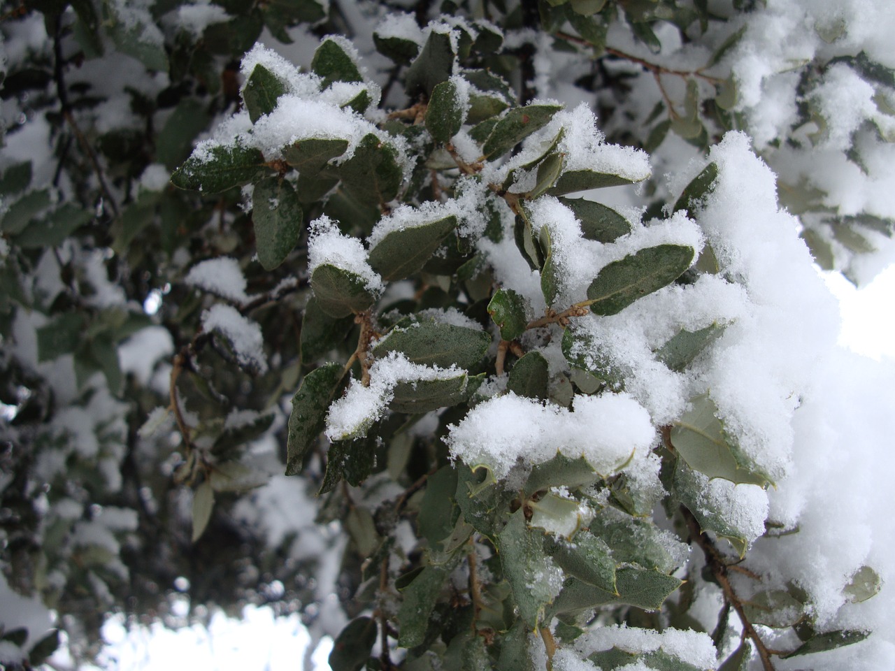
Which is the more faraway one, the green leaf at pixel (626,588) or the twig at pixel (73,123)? the twig
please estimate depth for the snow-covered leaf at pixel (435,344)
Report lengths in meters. 0.287 meters
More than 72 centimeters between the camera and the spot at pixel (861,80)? no
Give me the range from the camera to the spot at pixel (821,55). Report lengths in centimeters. 43.6 centimeters
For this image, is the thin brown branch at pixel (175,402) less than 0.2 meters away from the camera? no
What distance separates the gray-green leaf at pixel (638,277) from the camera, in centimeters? 28.0 centimeters
